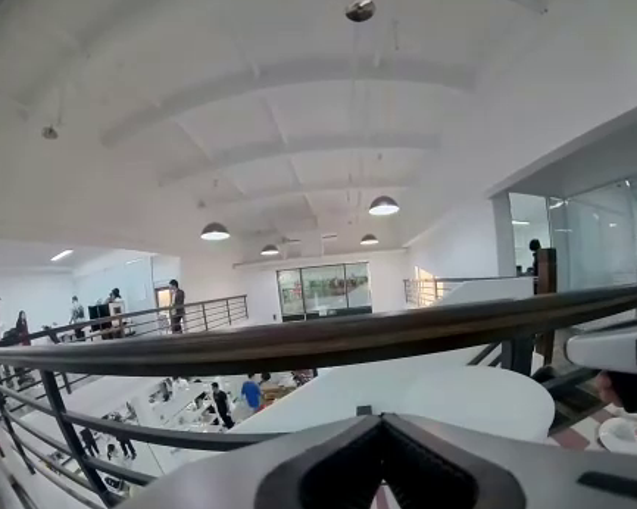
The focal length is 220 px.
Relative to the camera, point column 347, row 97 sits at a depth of 3.01 meters.
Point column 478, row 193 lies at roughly 2.66 meters from the camera.
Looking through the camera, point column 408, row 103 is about 2.98 meters away.
